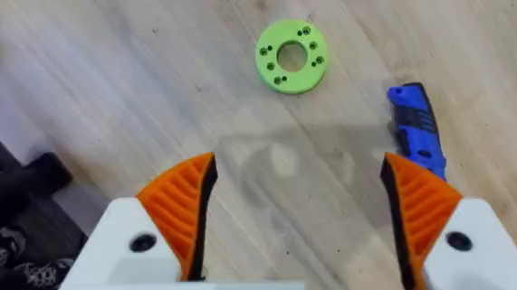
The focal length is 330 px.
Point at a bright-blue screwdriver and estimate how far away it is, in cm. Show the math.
Pixel: (418, 127)
Edges: (395, 138), (437, 128)
Size in pixels = √((437 − 395)² + (138 − 128)²) = 43 px
Actual size ≈ 5.3 cm
Depth = focal length × actual size / size in pixels = 330 × 5.3 / 43 = 40.7 cm
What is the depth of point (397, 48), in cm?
42.3
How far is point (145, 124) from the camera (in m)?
0.420
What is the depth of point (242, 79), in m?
0.419
